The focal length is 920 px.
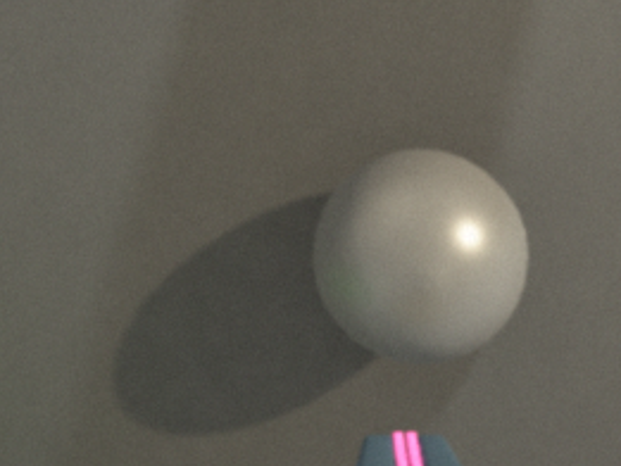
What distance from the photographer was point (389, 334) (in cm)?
22.7

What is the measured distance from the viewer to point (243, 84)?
266 millimetres

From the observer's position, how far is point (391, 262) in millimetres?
219

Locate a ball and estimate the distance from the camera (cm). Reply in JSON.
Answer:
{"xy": [419, 255], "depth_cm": 21.8}

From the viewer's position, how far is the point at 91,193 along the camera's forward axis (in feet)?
0.900

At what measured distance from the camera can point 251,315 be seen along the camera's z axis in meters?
0.280
